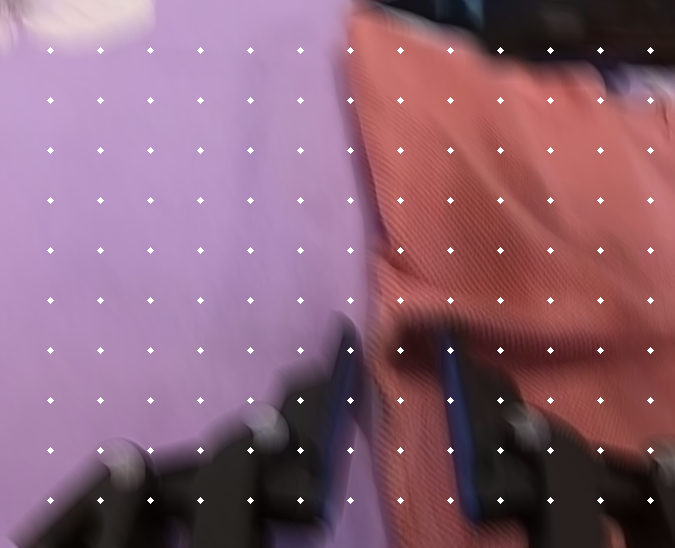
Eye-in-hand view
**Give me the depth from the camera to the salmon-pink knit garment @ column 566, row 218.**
Approx. 16.0 centimeters

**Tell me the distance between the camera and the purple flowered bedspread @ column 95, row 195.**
Approx. 12.9 centimeters

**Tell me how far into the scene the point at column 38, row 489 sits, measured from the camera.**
Approx. 8.2 centimeters

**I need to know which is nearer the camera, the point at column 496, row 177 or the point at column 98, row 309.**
The point at column 98, row 309

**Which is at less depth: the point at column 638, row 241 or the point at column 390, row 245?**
The point at column 390, row 245

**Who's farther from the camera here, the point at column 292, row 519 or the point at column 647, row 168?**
The point at column 647, row 168

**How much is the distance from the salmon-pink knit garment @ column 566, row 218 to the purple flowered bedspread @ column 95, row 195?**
Approx. 16.1 centimeters

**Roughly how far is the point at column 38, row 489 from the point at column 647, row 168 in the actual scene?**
Approx. 29.3 centimeters

